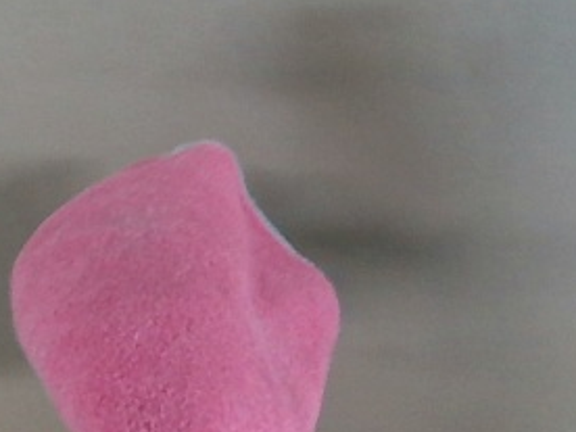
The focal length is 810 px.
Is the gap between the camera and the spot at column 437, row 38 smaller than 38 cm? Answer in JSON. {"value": false}
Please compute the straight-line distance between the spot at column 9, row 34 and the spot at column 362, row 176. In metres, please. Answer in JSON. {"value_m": 0.240}
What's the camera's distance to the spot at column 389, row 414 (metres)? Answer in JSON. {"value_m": 0.590}
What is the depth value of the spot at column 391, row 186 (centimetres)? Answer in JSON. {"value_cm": 56.2}
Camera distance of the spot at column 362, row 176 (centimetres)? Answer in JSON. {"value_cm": 55.4}
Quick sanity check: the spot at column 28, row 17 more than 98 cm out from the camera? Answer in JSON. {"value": false}
